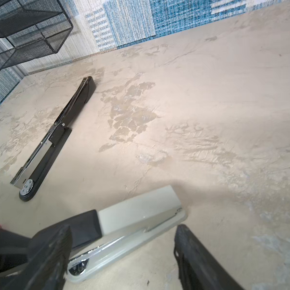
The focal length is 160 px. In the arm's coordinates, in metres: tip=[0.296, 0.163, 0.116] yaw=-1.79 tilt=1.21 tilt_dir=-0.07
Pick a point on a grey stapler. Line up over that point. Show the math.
Grey stapler: at (140, 213)
Where the gripper would land: (160, 260)
Gap right in the picture ~ -0.004 m
Gap up in the picture ~ 0.030 m
Picture right, in the arm's axes = (cos(yaw), sin(yaw)) = (cos(-1.79), sin(-1.79)) = (-0.217, -0.976)
Picture up, in the arm's axes = (-sin(yaw), cos(yaw)) = (0.976, -0.217)
Move = gap right * picture right + gap up * picture up = -0.004 * (-0.217, -0.976) + 0.030 * (0.976, -0.217) = (0.030, -0.003) m
Goal = tip + move = (0.296, 0.163) + (0.030, -0.003) = (0.326, 0.160) m
Length of the move = sqrt(0.030**2 + (-0.003)**2) = 0.030 m
Lined up already (within 0.02 m)? 0.030 >= 0.02, so no
